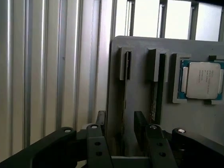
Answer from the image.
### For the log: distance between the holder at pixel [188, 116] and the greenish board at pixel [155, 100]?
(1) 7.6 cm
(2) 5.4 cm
2

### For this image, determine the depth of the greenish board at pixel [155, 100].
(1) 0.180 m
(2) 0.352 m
1

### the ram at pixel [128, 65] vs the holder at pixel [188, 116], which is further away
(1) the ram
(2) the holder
2

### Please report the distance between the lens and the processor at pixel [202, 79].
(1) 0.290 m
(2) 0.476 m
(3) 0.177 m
3

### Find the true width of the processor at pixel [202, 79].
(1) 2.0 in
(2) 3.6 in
1

